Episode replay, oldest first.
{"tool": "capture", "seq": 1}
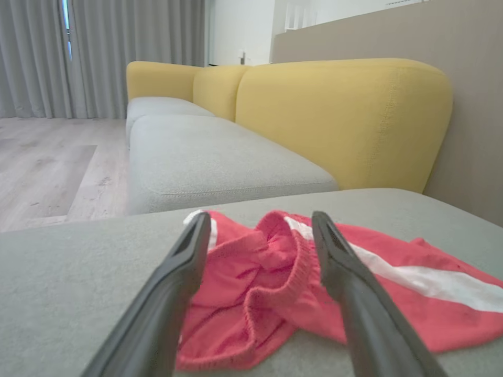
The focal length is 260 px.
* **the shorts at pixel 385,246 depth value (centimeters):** 26.5
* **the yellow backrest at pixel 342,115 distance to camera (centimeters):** 79.3
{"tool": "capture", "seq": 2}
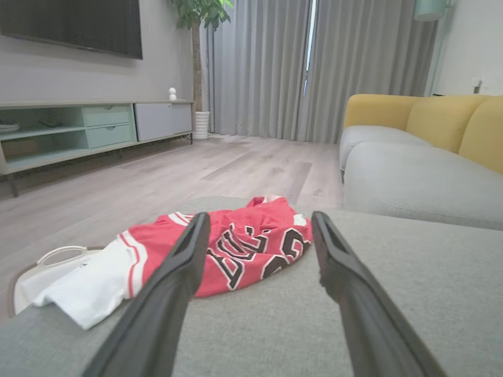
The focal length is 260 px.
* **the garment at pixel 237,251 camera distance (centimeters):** 31.2
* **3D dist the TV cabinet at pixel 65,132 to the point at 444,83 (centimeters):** 333.3
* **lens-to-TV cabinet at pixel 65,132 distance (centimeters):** 167.0
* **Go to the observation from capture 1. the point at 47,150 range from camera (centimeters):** 185.3
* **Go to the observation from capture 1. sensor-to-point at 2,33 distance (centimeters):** 254.2
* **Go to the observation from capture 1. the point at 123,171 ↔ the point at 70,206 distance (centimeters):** 48.5
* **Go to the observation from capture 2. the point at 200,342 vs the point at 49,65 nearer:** point at 200,342
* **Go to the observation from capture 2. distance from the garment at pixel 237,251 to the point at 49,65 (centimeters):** 224.1
